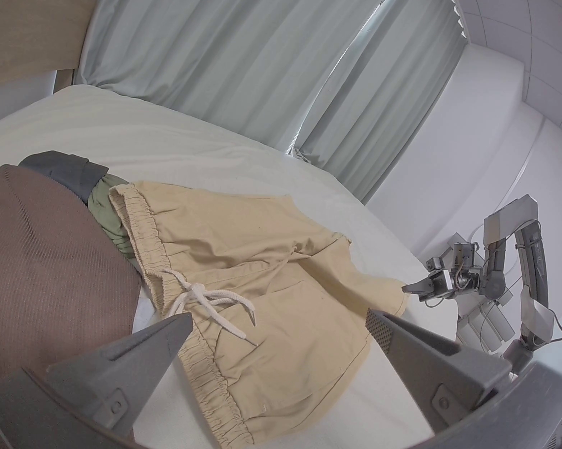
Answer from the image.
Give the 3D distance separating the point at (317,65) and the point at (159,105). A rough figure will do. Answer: Roughly 1.00 meters
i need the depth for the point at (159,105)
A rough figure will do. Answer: Roughly 0.77 meters
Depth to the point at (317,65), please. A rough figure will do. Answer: Roughly 0.97 meters
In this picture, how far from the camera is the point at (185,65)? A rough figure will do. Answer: Roughly 0.72 meters
